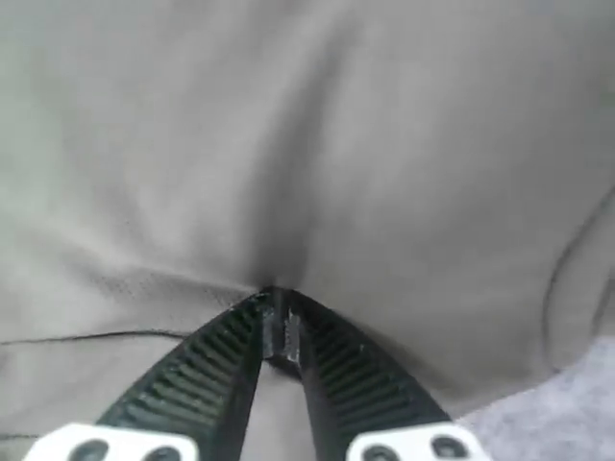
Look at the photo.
The spot at (x=274, y=331) lies at roughly 4.8 inches from the camera.
The spot at (x=370, y=181) lies at roughly 4.4 inches from the camera.
The spot at (x=598, y=400) lies at roughly 5.1 inches from the camera.
The spot at (x=330, y=350) lies at roughly 4.1 inches from the camera.
The spot at (x=221, y=353) lies at roughly 4.0 inches from the camera.
The spot at (x=571, y=307) lies at roughly 4.4 inches from the camera.
The straight-line distance between the spot at (x=330, y=350) and the spot at (x=250, y=359) is 0.8 inches.
The distance from the camera to the spot at (x=250, y=359) is 4.2 inches.
